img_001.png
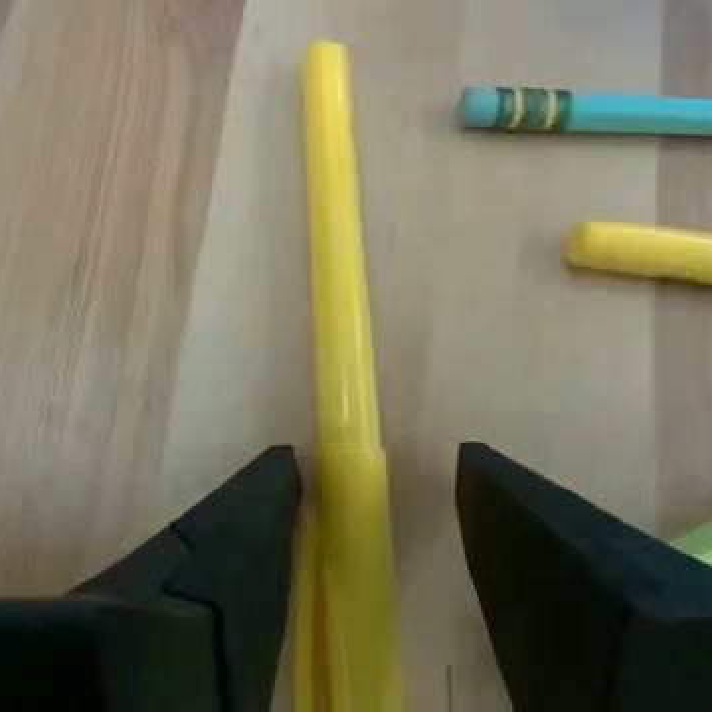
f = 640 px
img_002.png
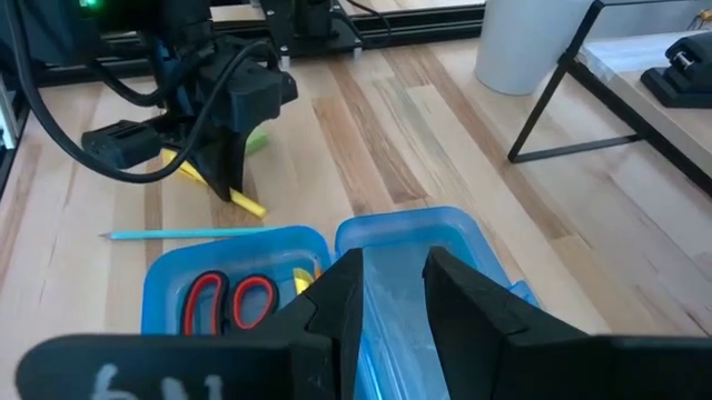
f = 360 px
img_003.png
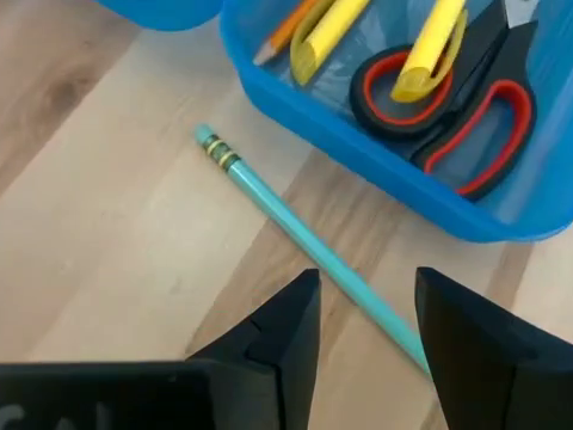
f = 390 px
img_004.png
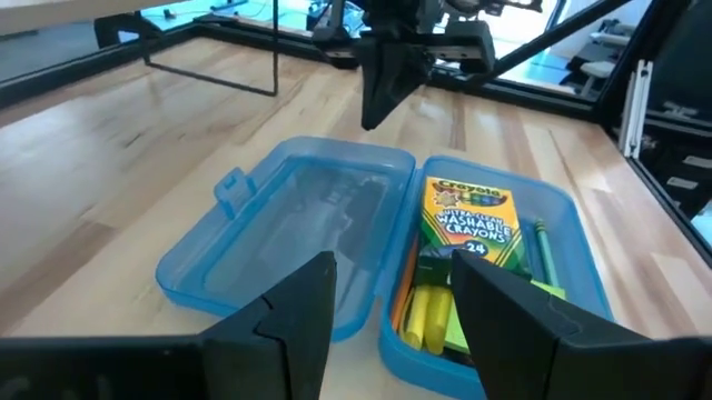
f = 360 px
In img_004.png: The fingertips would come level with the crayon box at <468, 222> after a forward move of 14 centimeters.
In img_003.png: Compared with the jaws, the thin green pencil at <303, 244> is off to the left.
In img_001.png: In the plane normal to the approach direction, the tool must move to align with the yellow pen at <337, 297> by 1 centimeter left and 3 centimeters up.
